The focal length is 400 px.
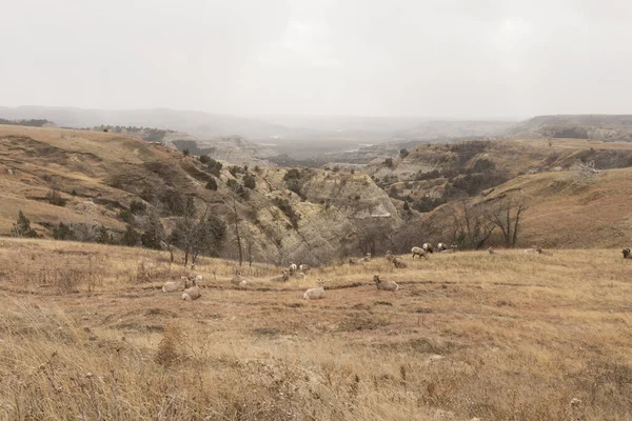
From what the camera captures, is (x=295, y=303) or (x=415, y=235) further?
(x=415, y=235)

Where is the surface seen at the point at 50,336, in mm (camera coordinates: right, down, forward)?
(-4825, 2283, 7266)

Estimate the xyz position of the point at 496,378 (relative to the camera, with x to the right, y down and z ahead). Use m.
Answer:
(3.81, 3.54, 8.44)

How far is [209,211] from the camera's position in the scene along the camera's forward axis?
2179 inches

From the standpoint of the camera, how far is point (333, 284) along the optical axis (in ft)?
62.3

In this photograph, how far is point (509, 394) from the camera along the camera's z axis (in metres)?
7.04

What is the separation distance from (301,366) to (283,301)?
311 inches

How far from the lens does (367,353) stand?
10109mm

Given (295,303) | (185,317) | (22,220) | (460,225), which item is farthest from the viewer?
(460,225)

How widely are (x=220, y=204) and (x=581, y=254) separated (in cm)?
4316

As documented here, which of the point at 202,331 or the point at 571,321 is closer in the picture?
the point at 202,331

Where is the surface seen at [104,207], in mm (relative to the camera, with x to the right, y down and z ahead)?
(-24454, -305, 46375)

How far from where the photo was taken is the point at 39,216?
35812mm

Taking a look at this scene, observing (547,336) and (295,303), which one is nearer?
(547,336)

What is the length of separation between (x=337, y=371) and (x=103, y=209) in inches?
1763

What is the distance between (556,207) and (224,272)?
151ft

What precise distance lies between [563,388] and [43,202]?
46.2m

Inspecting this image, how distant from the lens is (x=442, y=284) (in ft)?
61.5

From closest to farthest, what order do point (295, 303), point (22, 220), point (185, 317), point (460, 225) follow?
point (185, 317), point (295, 303), point (22, 220), point (460, 225)

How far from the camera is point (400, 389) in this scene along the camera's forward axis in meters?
6.88

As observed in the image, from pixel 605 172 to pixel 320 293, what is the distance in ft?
191

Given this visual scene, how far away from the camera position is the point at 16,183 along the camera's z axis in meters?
43.2

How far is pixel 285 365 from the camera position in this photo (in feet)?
21.0
